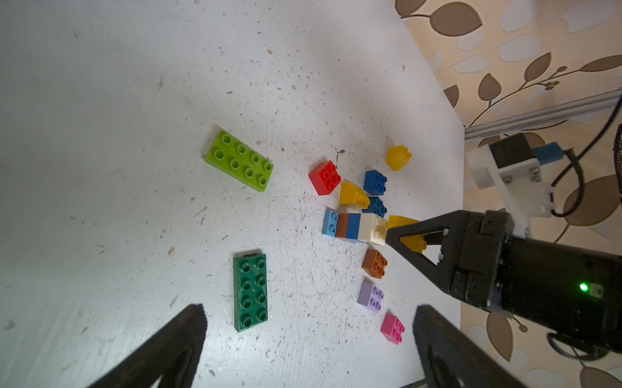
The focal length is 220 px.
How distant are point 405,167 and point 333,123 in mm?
224

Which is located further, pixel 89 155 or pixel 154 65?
pixel 154 65

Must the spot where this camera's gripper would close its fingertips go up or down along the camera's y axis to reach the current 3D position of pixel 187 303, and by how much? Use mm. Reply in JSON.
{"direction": "down", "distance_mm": 37}

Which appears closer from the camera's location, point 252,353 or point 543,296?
point 543,296

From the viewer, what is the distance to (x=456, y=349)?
6.9 cm

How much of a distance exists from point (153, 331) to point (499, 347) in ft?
2.721

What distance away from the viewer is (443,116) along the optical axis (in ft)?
2.123

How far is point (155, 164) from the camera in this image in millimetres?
177

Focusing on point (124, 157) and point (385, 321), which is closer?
point (124, 157)

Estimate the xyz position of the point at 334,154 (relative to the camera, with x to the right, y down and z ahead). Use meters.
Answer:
(0.037, -0.055, 0.319)

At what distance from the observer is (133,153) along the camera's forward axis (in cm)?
16.8

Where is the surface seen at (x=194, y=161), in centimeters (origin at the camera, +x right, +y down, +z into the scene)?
(-10.4, -2.8, 19.6)

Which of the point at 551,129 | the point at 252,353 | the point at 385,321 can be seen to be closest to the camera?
the point at 252,353

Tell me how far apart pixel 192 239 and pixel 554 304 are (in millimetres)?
269

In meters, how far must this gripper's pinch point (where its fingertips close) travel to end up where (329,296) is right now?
0.215

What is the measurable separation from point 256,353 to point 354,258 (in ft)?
0.577

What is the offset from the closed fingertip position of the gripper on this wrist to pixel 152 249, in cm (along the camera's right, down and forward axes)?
(-12.5, -1.0, 7.7)

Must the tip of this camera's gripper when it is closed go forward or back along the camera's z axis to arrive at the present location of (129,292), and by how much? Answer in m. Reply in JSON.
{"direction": "forward", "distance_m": 0.066}

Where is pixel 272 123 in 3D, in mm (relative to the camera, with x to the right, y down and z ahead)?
(-43, -78, 253)

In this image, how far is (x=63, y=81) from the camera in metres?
0.146

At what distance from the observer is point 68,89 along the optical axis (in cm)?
14.8

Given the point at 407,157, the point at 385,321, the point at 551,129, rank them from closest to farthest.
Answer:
1. the point at 385,321
2. the point at 407,157
3. the point at 551,129

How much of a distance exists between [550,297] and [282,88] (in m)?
0.294

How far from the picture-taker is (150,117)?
0.176 m

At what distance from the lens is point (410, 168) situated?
476 mm

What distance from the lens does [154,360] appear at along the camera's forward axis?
66 millimetres

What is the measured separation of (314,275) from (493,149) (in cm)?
22.9
